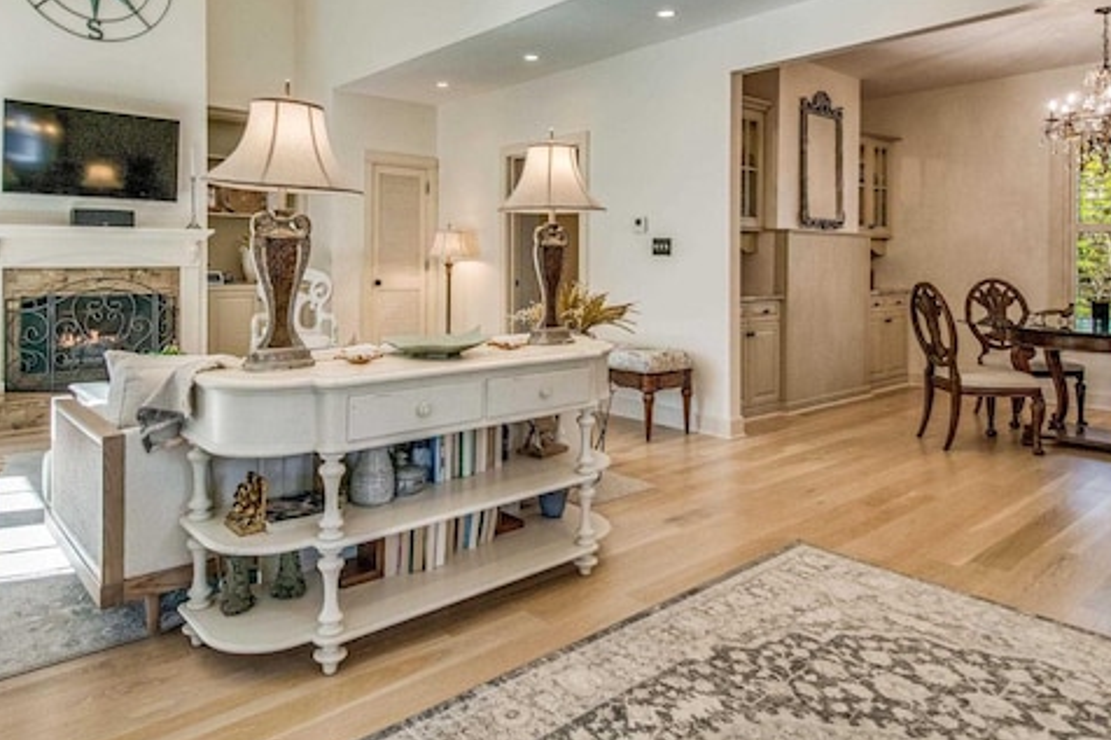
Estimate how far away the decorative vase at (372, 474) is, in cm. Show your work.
Edges: (371, 449), (371, 507)
True size ≈ 18.6 cm
Size in the image = 507 - 449 = 58 px
Focal length ≈ 750 px
Distance from the camera = focal length * true size / size in the image = 750 * 18.6 / 58 = 240.5 cm
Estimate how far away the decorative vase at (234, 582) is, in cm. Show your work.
Edges: (236, 556), (236, 615)
True size ≈ 17.7 cm
Size in the image = 615 - 556 = 59 px
Distance from the camera = focal length * true size / size in the image = 750 * 17.7 / 59 = 225.0 cm
